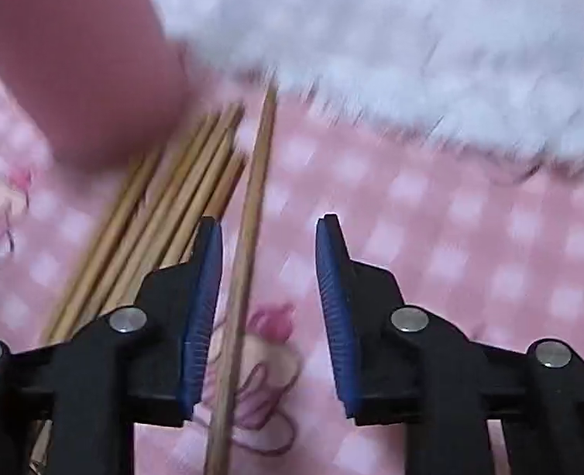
- how far away is the point at x=228, y=89 from the camera in this shot
I need it in mm. Roughly is fine. Tell me briefly.
- About 219 mm.
- From where the camera stands, is the point at x=319, y=350 or the point at x=265, y=49 closer? Answer in a sentence.
- The point at x=319, y=350 is nearer.
- Checking: how far is the point at x=173, y=300 from my camera right now, in mm? Roughly is fine. Tell me briefly.
- Estimated at 92 mm.
- What's the z-distance of the point at x=493, y=171 from the camera, in mm? Roughly is fine. Tell me briefly.
- About 180 mm from the camera.
- Compute the depth difference, the point at x=252, y=121 minus the point at x=179, y=318. I need it in mm. Roughly is fine. Tell me briefly.
- Roughly 120 mm.
